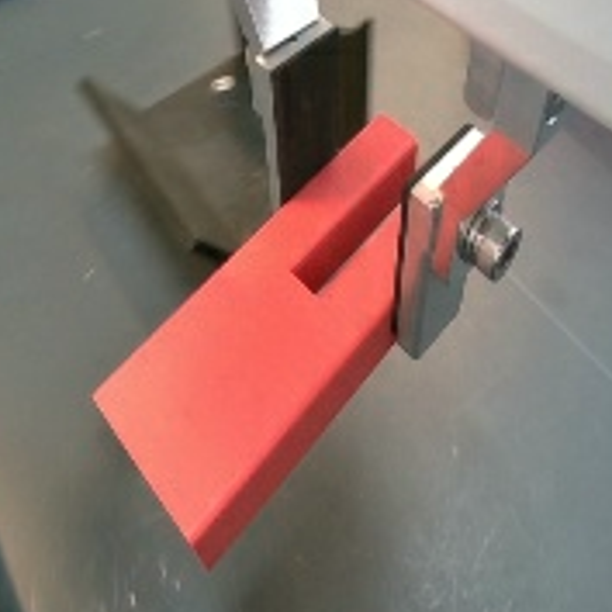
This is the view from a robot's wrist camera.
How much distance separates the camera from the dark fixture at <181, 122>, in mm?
330 mm.
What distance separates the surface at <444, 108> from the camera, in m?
0.336 m.
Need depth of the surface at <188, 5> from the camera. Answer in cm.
40.4 cm.
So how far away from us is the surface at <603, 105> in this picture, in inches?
2.6 in.
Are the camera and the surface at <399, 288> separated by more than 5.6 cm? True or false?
True.
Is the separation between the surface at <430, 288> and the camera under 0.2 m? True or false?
True.
